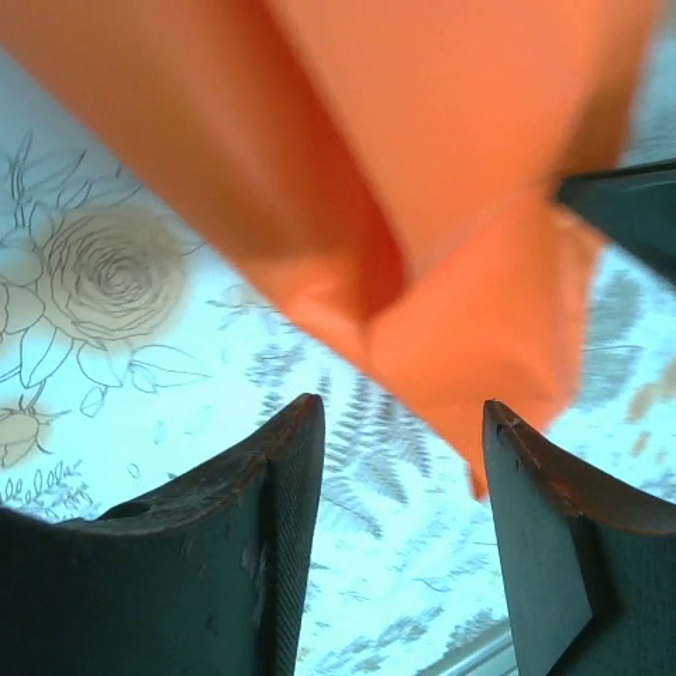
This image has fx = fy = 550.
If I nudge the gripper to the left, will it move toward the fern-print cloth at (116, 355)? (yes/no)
Yes
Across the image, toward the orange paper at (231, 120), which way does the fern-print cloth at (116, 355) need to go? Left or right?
right
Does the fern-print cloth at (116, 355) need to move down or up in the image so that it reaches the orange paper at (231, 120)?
up
